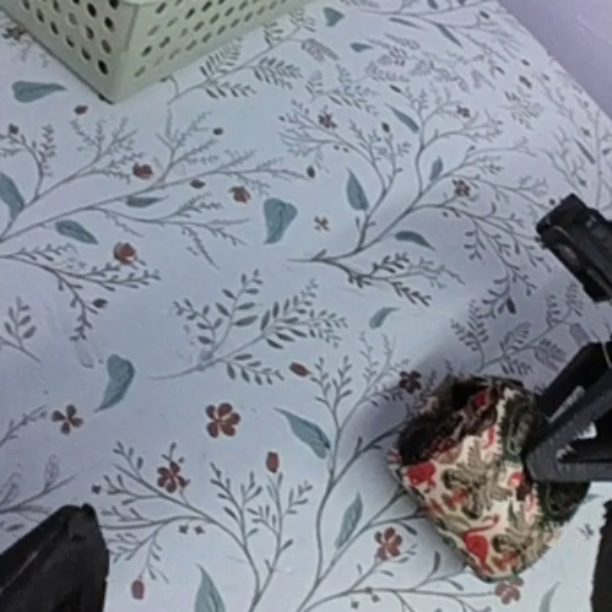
(1) How far is the fabric seen at (459, 462) from where the fingertips are?
Solution: 15.6cm
